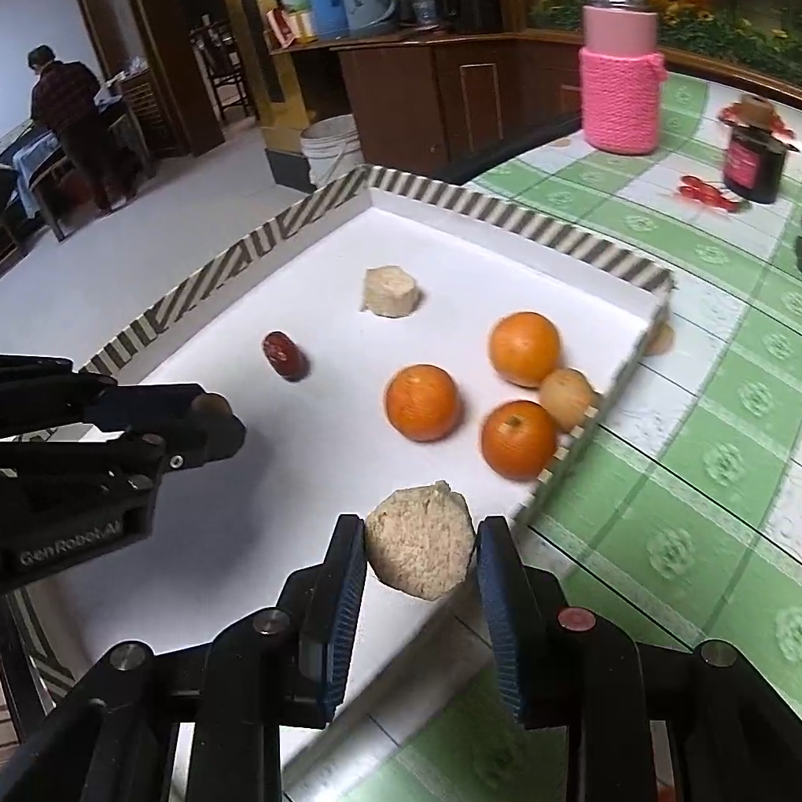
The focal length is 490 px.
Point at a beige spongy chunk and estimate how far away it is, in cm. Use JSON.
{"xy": [391, 291], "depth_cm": 25.1}
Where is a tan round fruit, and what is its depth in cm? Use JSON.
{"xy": [566, 397], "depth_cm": 18.8}
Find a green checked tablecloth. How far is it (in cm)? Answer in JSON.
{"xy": [759, 407], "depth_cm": 19.8}
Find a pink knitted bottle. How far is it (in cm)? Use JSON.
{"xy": [621, 73], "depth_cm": 31.9}
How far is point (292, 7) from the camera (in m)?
1.288
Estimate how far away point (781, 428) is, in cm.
18.8
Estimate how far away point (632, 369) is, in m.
0.210
